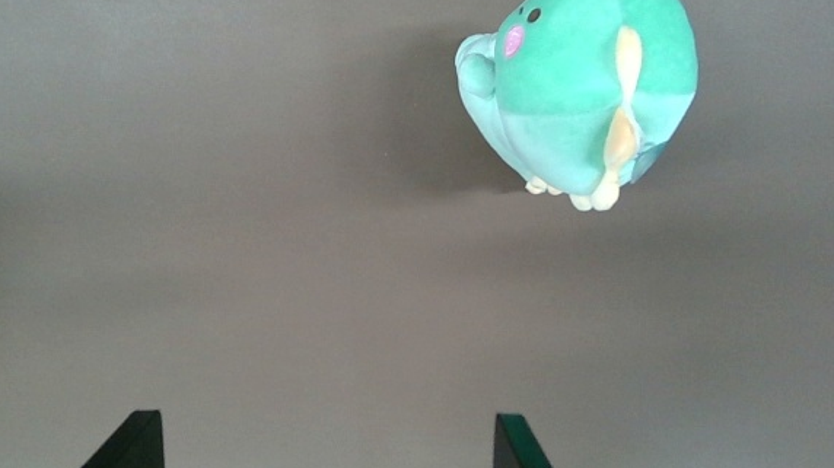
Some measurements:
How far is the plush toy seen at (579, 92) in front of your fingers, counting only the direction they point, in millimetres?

It's 127 millimetres.

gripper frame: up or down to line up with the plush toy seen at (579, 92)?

It's up.

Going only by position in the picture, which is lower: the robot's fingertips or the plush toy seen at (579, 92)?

In the picture, the robot's fingertips appear lower than the plush toy seen at (579, 92).

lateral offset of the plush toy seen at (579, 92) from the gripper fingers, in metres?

0.115 metres to the right, roughly.

